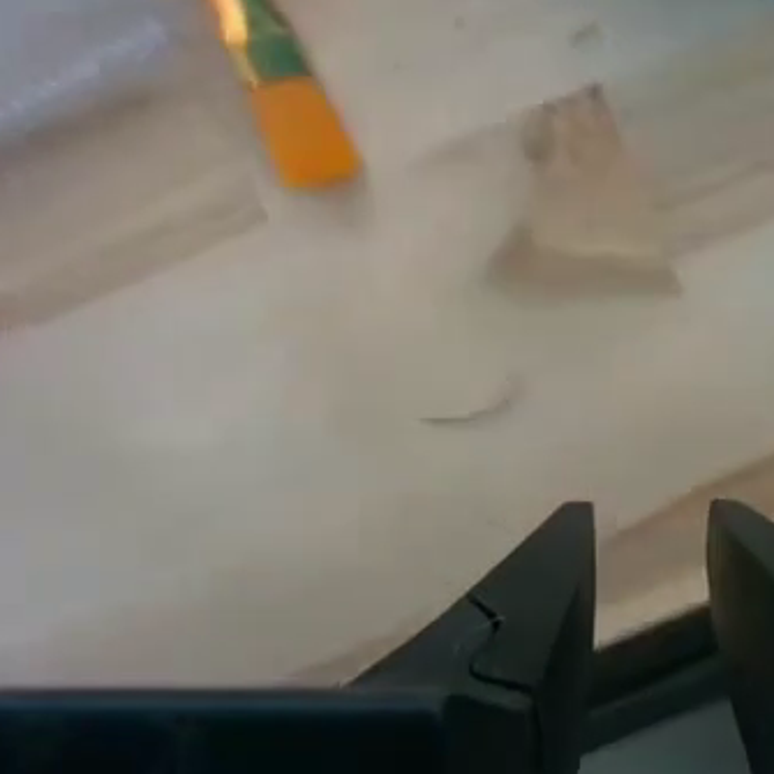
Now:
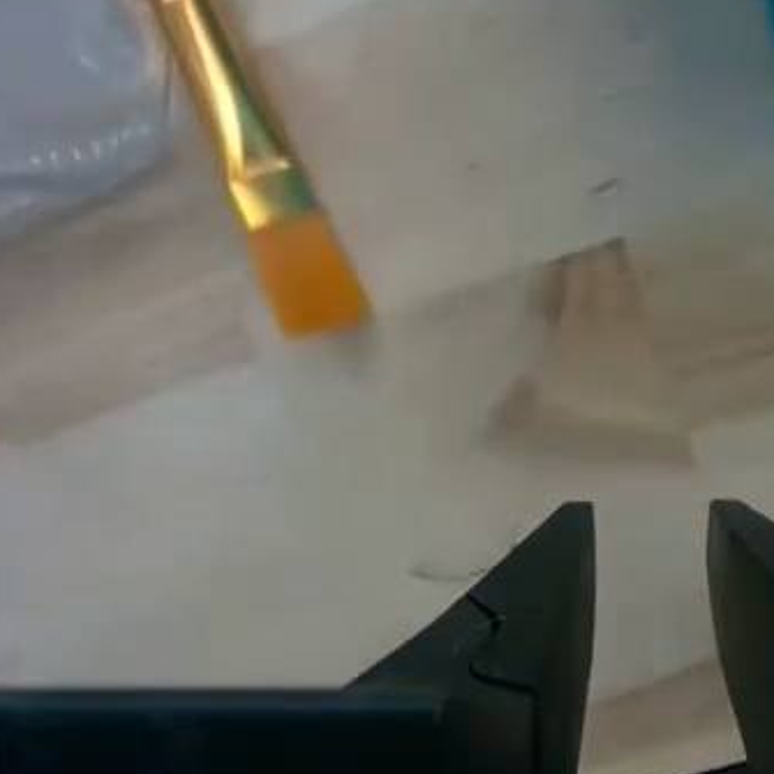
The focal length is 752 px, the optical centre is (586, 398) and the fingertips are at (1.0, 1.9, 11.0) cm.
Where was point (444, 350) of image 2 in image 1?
[437, 200]
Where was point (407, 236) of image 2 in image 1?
[397, 95]
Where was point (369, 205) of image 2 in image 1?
[360, 66]
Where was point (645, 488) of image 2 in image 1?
[633, 319]
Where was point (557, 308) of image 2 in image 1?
[543, 152]
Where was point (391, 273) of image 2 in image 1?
[381, 129]
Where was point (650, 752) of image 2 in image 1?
[652, 590]
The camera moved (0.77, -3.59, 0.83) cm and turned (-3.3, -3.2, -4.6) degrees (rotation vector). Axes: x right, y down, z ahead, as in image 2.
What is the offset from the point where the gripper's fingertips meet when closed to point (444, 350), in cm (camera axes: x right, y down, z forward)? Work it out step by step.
Same point in image 1: (437, 200)
Lens distortion: small
Corrected for the turn = (437, 200) rotated by (3.3, 3.2, 4.6) degrees = (496, 145)
Shift in y = 145 − 350 = -205 px
Pixels from centre = 145 − 398 = -253 px
Depth = (focal length × move down − pixels from centre × move ahead) ÷ shift = (752 × (-3.59) − (-253) × 0.83) ÷ (-205) = (-2699.68 − (-209.99)) ÷ (-205) = -2489.69 ÷ (-205) = 12.1 cm
Right of the camera = (x − centre x) × depth ÷ focal length = (444 − 586) × 12.1 ÷ 752 = -2.3 cm
Down from the camera = (y − centre y) × depth ÷ focal length = (350 − 398) × 12.1 ÷ 752 = -0.8 cm
Offset = (right, down, depth) − fingertips = (-2.3, -0.8, 12.1) − (1.0, 1.9, 11.0) = (-3.3, -2.7, 1.1) cm
Between the fingers? no
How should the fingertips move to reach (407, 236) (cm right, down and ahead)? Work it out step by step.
Same point in image 1: (397, 95)
Lens distortion: small
Corrected for the turn = (397, 95) rotated by (3.3, 3.2, 4.6) degrees = (464, 34)
Shift in y = 34 − 236 = -202 px
Pixels from centre = 34 − 398 = -364 px
Depth = (focal length × move down − pixels from centre × move ahead) ÷ shift = (752 × (-3.59) − (-364) × 0.83) ÷ (-202) = (-2699.68 − (-302.12)) ÷ (-202) = -2397.56 ÷ (-202) = 11.9 cm
Right of the camera = (x − centre x) × depth ÷ focal length = (407 − 586) × 11.9 ÷ 752 = -2.8 cm
Down from the camera = (y − centre y) × depth ÷ focal length = (236 − 398) × 11.9 ÷ 752 = -2.6 cm
Offset = (right, down, depth) − fingertips = (-2.8, -2.6, 11.9) − (1.0, 1.9, 11.0) = (-3.8, -4.5, 0.9) cm
Between the fingers? no
